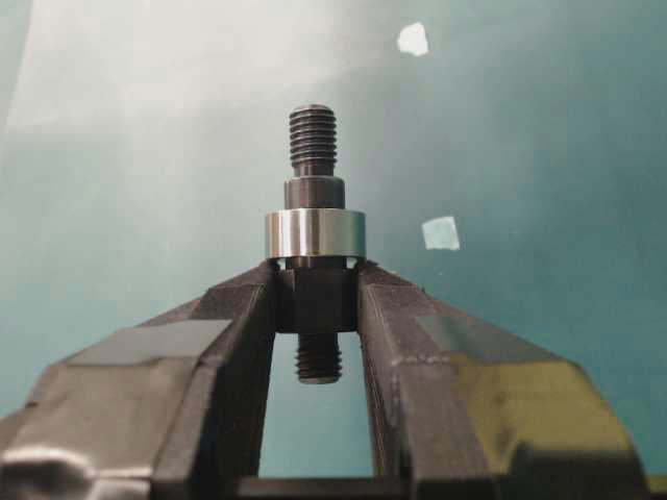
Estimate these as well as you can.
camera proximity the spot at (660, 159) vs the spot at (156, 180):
spot at (660, 159)
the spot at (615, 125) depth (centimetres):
21
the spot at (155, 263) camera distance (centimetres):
24
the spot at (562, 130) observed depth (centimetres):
22
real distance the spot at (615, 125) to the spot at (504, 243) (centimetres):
5
